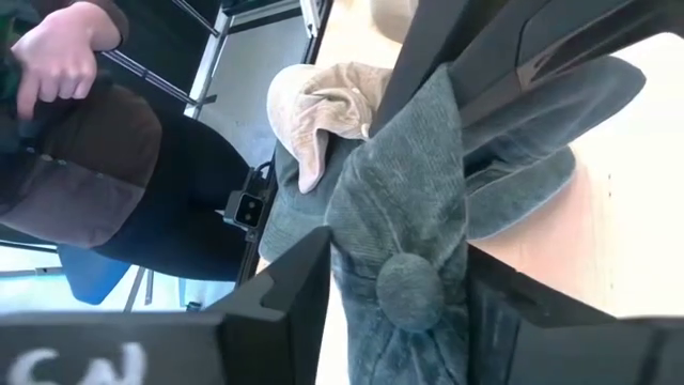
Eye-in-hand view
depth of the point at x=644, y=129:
30.7 centimeters
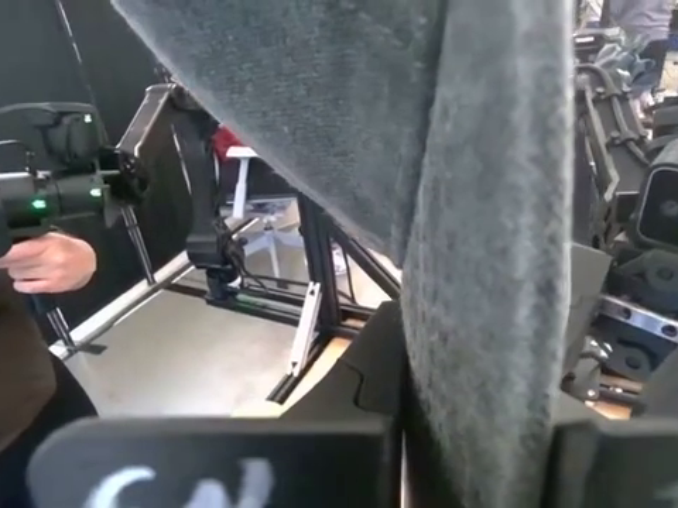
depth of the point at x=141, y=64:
269.4 centimeters
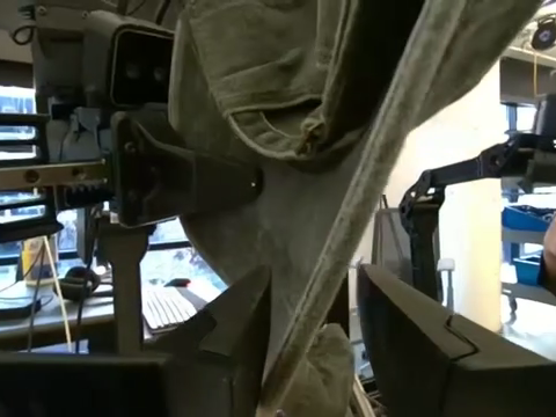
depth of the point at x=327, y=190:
14.3 centimeters
